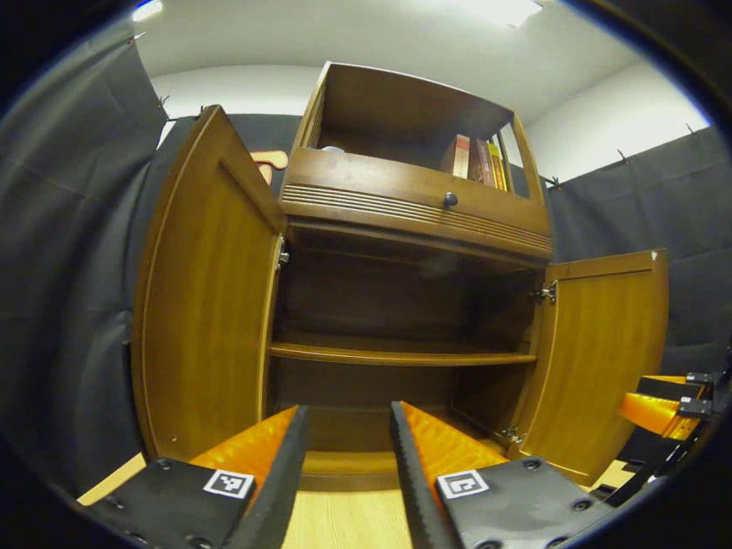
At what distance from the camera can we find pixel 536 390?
434mm

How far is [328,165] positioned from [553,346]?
573 mm

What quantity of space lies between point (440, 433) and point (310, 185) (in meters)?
0.422

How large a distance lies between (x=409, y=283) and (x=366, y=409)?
18.49 inches

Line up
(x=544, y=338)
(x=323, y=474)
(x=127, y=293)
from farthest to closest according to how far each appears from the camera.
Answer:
(x=127, y=293)
(x=544, y=338)
(x=323, y=474)

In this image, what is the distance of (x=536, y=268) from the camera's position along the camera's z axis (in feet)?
1.651

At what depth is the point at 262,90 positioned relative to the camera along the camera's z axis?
1513 millimetres

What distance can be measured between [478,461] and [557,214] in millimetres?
1593

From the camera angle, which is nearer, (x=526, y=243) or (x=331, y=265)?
(x=526, y=243)

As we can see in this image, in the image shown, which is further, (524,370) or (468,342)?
(468,342)

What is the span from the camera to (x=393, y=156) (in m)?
0.879

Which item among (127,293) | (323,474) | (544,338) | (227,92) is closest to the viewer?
(323,474)

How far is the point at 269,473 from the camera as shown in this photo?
63mm

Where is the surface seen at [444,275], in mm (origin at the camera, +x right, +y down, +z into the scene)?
(244, 3, 823)

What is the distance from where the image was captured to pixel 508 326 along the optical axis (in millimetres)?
606

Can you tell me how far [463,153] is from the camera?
0.679 m

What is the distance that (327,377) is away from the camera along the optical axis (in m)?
0.740

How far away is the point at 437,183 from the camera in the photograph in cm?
47.2

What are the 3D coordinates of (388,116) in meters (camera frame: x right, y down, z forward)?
(0.082, -0.594, 0.761)

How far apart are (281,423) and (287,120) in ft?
4.113

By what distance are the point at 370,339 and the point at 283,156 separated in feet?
2.686

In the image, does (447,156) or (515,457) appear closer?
(515,457)

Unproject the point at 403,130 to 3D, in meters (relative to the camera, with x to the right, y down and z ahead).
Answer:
(0.137, -0.569, 0.819)
